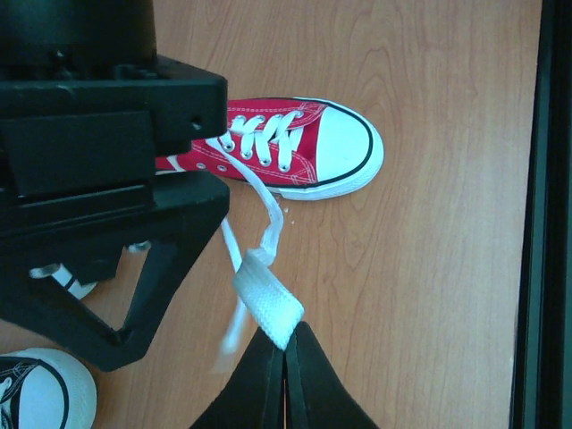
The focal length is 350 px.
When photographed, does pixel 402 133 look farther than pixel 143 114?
Yes

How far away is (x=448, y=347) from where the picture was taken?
0.906ft

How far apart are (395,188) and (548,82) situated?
159 mm

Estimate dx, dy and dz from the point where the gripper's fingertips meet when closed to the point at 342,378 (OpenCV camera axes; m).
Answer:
(0.049, 0.099, 0.191)

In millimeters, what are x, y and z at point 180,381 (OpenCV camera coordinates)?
(-91, 148, 312)

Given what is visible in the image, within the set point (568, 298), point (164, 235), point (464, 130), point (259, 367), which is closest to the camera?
point (259, 367)

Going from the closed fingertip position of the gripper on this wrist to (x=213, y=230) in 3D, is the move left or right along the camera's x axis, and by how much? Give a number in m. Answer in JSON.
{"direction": "left", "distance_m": 0.021}

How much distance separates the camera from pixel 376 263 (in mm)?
298

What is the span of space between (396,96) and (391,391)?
0.254 m

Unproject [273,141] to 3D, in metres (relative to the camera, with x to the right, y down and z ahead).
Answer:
(-0.007, -0.060, 0.282)

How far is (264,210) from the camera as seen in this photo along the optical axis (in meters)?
0.325

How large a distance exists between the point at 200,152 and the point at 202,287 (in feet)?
0.406

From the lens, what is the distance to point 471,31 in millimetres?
319

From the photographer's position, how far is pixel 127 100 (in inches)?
2.73

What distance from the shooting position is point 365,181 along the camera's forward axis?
0.940ft

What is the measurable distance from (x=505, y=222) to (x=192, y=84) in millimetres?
293

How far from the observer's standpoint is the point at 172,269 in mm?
106

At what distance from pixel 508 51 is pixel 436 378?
28.9cm

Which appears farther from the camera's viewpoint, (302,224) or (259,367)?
(302,224)

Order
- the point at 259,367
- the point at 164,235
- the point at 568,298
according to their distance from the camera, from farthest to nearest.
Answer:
the point at 568,298
the point at 164,235
the point at 259,367

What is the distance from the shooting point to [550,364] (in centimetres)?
26.1

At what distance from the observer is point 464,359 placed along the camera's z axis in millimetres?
272

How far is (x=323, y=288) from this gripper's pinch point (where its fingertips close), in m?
0.212

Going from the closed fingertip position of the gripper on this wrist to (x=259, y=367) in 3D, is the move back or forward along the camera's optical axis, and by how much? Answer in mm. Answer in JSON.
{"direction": "back", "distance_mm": 28}

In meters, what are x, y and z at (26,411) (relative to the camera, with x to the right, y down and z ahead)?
(-0.216, 0.165, 0.293)

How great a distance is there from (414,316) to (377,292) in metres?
0.034
